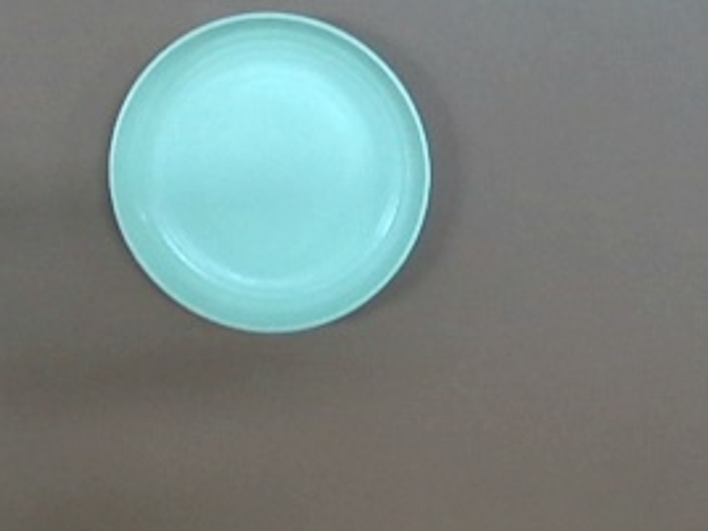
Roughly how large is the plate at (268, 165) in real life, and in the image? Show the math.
Physical size ~ 19.7 cm
Edge pixels: (109, 173), (429, 173)
Size in pixels = 429 - 109 = 320 px
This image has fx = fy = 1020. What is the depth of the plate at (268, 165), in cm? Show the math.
Depth = focal length * physical size / size in pixels = 1020 * 19.7 / 320 = 62.8 cm
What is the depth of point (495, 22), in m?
0.622
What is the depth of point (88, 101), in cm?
64.1
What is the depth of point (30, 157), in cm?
65.1
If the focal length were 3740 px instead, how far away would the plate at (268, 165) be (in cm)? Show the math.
Depth = focal length * physical size / size in pixels = 3740 * 19.7 / 320 = 230.2 cm
